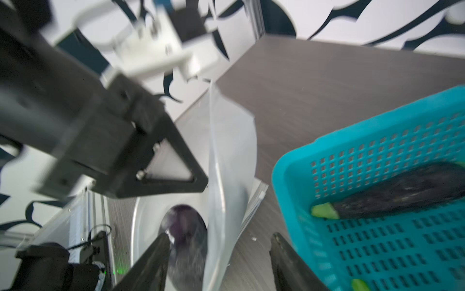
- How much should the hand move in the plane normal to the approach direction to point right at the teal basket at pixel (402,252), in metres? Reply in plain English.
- The in-plane displacement from the gripper axis to the teal basket at pixel (402,252) amounts to 0.207m to the right and 0.098m down.
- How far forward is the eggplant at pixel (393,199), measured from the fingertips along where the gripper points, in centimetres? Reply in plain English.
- Only counting the approach direction, the eggplant at pixel (393,199) is forward of the fingertip plane by 8.1cm.
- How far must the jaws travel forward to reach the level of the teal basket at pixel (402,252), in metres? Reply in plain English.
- Along the gripper's pointing direction, the teal basket at pixel (402,252) lies ahead of the fingertips by 0.058m.
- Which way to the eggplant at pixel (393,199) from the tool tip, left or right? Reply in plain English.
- To line up with the eggplant at pixel (393,199), the gripper must shift right.
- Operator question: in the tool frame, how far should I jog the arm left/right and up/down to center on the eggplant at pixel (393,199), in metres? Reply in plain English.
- The in-plane displacement from the gripper axis to the eggplant at pixel (393,199) amounts to 0.194m to the right and 0.046m down.
